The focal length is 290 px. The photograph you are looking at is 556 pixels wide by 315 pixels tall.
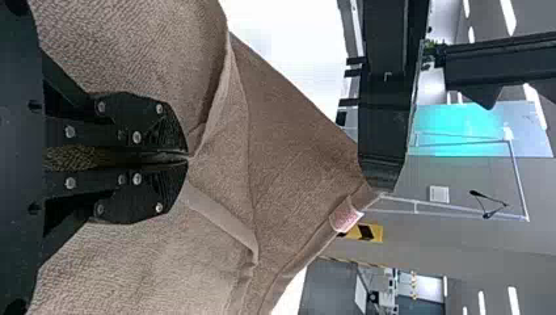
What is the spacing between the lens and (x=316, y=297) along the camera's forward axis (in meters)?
3.696

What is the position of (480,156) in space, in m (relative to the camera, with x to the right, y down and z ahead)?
(1.442, 0.004, 2.052)

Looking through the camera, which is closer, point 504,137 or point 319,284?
point 504,137

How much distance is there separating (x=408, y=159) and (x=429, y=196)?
1.124 feet

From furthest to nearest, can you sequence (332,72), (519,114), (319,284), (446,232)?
(319,284) → (519,114) → (446,232) → (332,72)

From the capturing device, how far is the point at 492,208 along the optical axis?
182.7 cm

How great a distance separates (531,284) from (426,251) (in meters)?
0.813

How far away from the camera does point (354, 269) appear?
5800 mm

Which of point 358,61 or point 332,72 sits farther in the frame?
point 358,61

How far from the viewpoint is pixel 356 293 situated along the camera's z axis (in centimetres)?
604.8

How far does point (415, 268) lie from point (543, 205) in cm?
101.1

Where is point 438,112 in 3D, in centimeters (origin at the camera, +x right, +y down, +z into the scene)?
(134.0, -37.8, 242.6)

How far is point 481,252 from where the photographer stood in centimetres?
178.2

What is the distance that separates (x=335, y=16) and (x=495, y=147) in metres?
2.041

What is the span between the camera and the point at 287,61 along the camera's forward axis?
1.394 ft

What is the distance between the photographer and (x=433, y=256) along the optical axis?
6.611 ft

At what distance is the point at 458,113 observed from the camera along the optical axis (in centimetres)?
236.2

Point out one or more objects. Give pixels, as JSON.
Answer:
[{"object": "towel", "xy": [295, 158]}]
